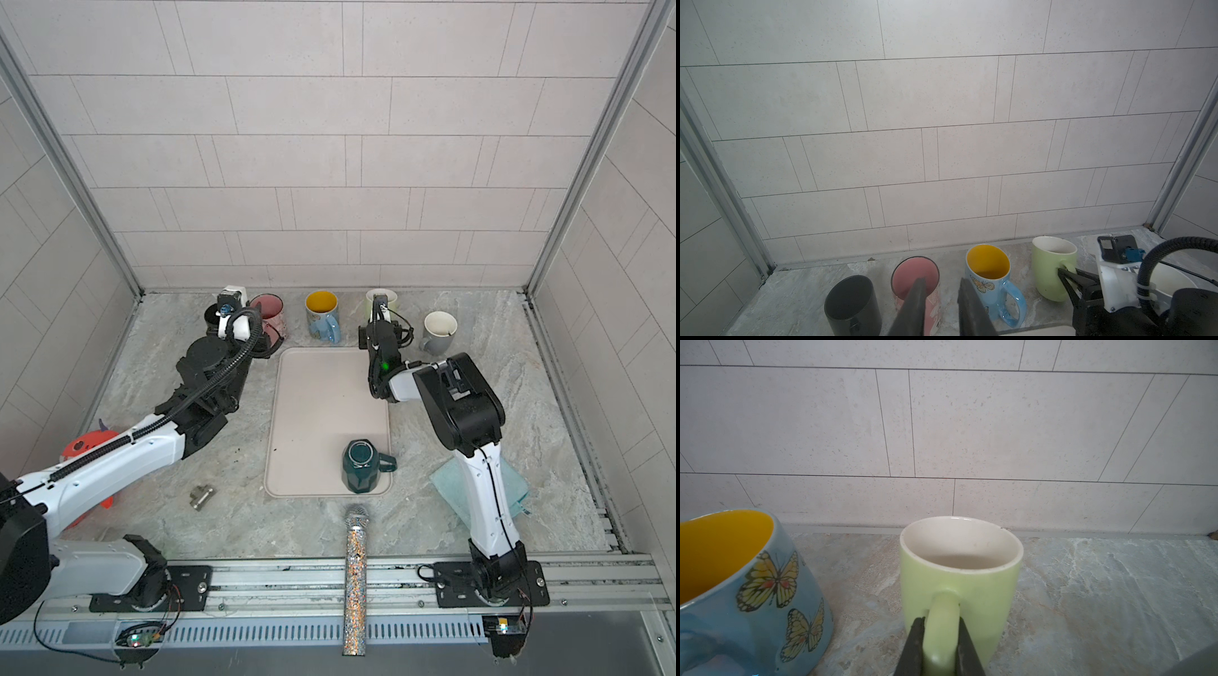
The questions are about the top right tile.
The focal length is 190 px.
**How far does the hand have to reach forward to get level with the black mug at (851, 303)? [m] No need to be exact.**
0.17 m

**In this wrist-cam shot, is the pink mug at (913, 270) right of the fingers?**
no

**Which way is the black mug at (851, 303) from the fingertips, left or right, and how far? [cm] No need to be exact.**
17 cm to the left

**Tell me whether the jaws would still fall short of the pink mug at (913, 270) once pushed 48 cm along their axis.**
no

